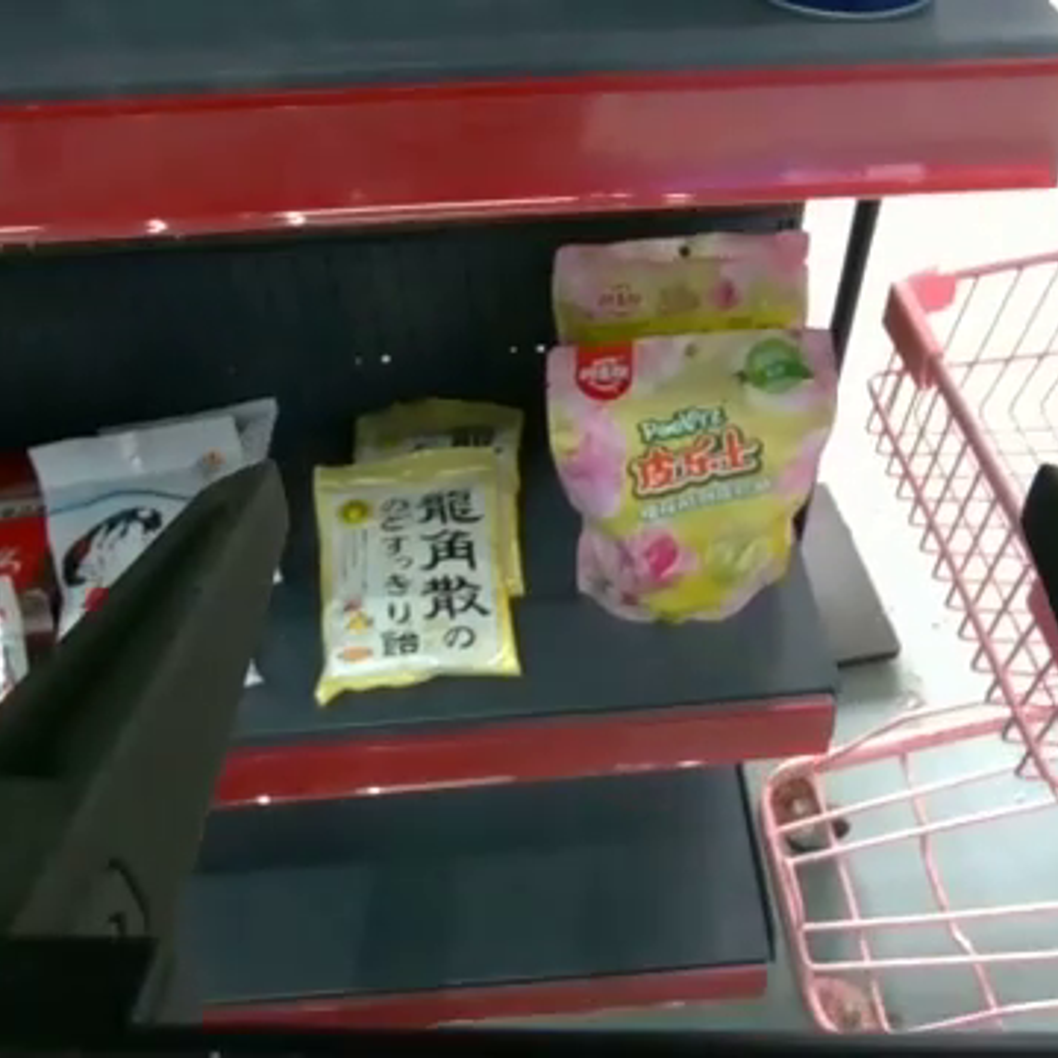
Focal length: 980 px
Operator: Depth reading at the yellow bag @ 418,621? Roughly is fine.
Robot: The yellow bag @ 418,621 is at a depth of 639 mm.
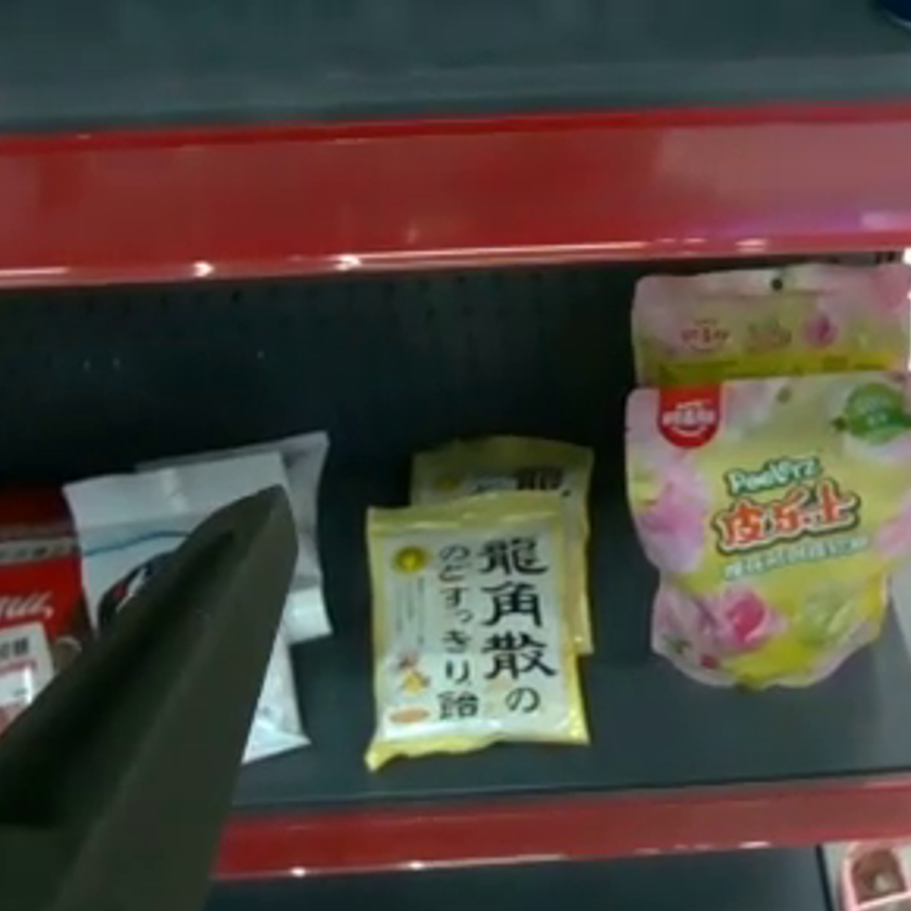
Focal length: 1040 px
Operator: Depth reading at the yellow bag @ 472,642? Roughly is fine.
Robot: The yellow bag @ 472,642 is at a depth of 642 mm.
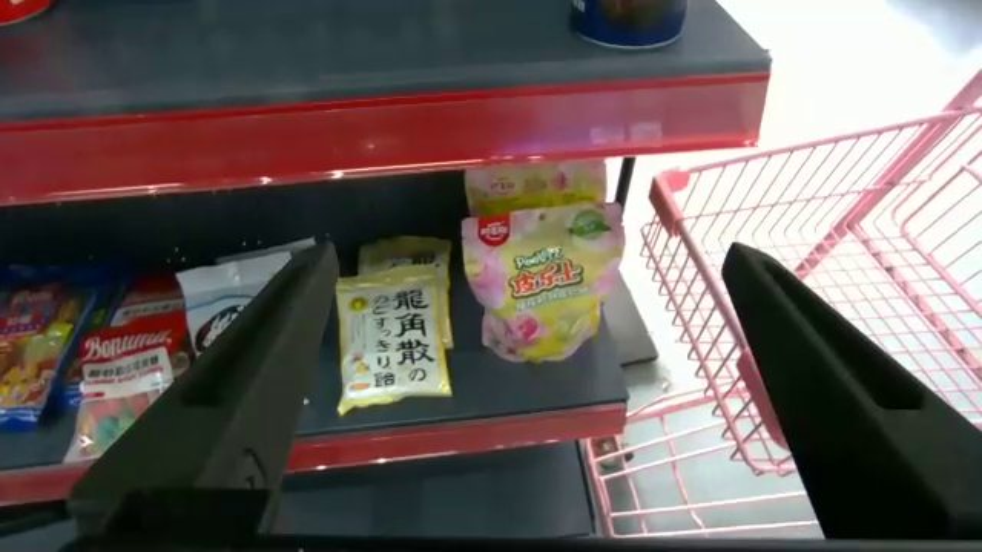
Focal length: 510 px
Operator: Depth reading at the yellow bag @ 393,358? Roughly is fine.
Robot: The yellow bag @ 393,358 is at a depth of 605 mm.
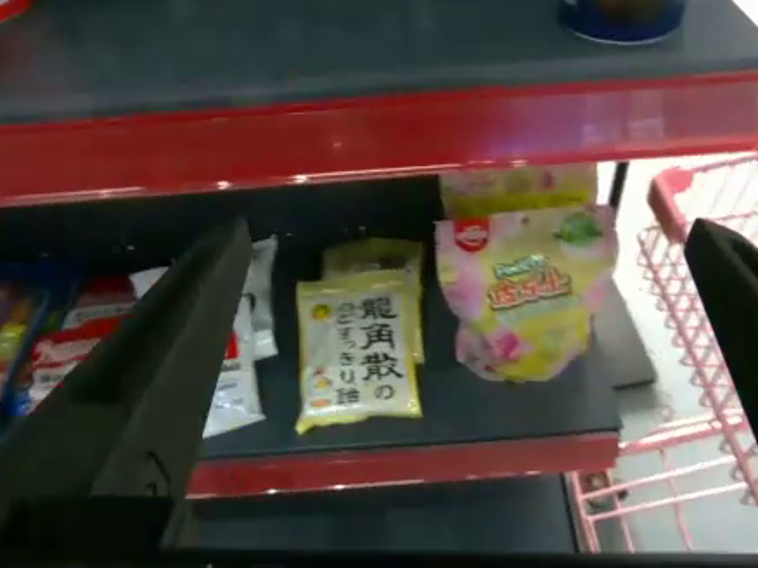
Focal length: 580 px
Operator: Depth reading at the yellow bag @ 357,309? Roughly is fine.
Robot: The yellow bag @ 357,309 is at a depth of 670 mm.
